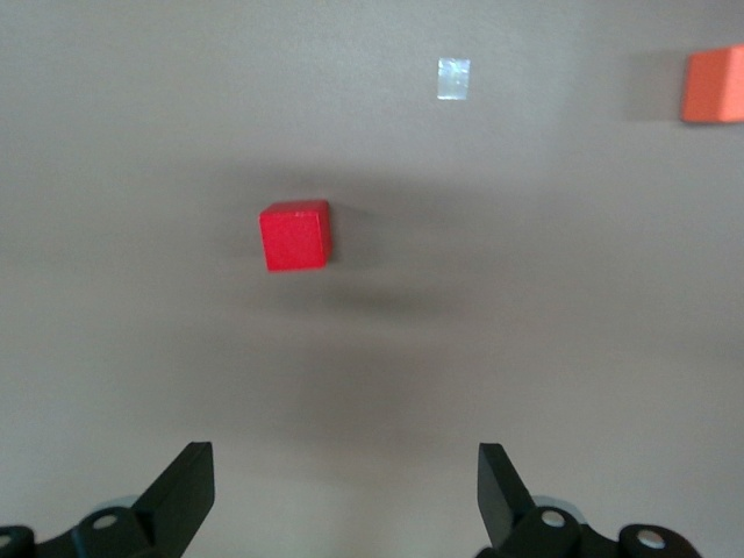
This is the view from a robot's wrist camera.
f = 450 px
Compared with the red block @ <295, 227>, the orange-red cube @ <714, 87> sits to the right in the photo.
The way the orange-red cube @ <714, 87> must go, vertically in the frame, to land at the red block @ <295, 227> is down.
